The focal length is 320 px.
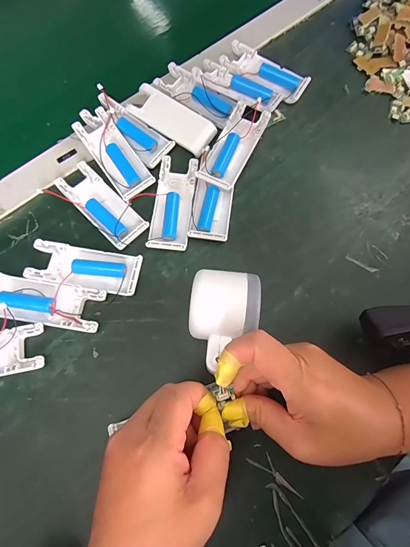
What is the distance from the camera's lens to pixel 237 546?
9.46 inches

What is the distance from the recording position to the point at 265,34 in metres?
0.407

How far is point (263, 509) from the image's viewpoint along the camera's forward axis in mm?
249

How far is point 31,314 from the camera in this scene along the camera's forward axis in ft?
0.947

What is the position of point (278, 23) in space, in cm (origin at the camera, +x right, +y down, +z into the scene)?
(9.6, -32.8, 41.6)

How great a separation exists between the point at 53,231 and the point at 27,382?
5.74 inches

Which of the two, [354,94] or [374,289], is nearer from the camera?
[374,289]

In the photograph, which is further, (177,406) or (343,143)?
(343,143)

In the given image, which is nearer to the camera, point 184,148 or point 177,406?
point 177,406

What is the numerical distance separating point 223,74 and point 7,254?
1.032 ft

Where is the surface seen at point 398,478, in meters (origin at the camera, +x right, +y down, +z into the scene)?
(0.160, 0.170, 0.263)

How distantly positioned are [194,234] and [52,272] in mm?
141

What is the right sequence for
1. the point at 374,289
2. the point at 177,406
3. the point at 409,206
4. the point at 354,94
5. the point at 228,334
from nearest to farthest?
the point at 177,406 → the point at 228,334 → the point at 374,289 → the point at 409,206 → the point at 354,94

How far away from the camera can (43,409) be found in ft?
0.883

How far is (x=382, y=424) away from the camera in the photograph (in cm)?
20.5

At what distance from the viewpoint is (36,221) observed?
0.326 metres

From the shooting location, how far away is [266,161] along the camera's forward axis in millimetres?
352

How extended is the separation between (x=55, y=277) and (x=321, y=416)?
25.2 centimetres

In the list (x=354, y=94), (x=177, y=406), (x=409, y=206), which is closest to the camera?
(x=177, y=406)

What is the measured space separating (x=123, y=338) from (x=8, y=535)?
165 millimetres

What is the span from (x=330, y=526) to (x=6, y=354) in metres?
0.302

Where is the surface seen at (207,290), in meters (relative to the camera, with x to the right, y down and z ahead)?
(0.002, 0.013, 0.247)

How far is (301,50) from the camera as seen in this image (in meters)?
0.404
